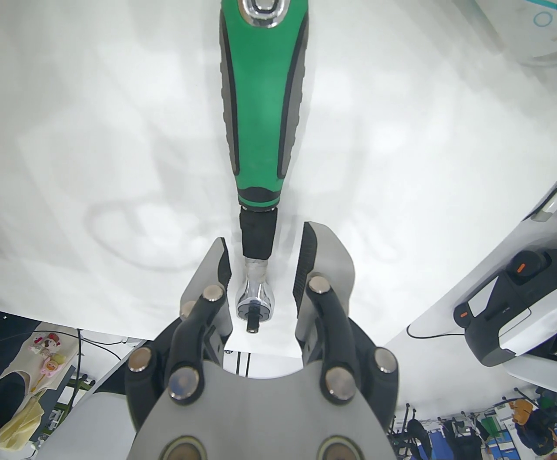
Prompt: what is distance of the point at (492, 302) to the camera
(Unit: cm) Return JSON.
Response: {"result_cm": 99.7}

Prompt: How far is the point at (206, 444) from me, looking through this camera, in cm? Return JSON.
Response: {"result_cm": 4.9}

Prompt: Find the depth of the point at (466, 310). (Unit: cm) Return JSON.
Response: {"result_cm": 112.1}

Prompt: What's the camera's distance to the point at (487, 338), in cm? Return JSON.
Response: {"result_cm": 100.9}

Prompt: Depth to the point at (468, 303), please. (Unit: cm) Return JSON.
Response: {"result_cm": 113.8}

